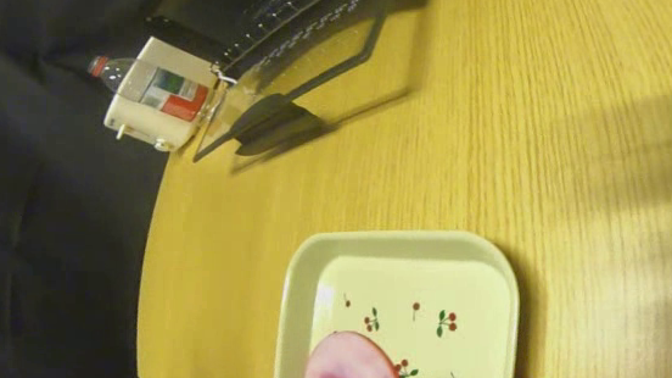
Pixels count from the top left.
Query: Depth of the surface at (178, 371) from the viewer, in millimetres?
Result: 404 millimetres.
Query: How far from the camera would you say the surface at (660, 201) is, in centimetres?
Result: That's 10.7 centimetres.
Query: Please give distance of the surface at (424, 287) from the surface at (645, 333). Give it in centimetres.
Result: Looks like 10.2 centimetres.
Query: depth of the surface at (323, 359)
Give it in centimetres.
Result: 20.2 centimetres or so.
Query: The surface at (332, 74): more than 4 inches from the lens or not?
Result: Yes.
